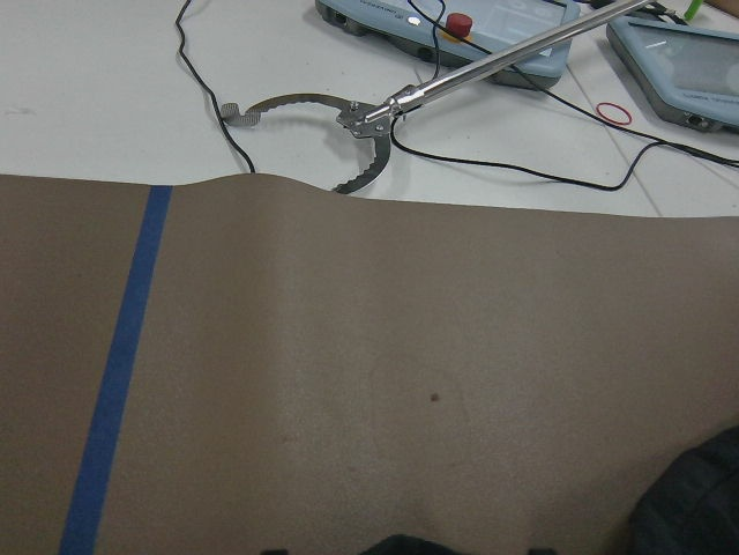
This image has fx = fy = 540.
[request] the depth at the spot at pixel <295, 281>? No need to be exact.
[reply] 24 centimetres
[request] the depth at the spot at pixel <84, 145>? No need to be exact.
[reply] 43 centimetres
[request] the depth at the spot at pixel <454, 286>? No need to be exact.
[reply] 25 centimetres
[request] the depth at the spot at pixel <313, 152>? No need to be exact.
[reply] 47 centimetres
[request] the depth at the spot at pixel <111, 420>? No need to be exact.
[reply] 19 centimetres
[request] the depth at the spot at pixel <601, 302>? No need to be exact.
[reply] 26 centimetres
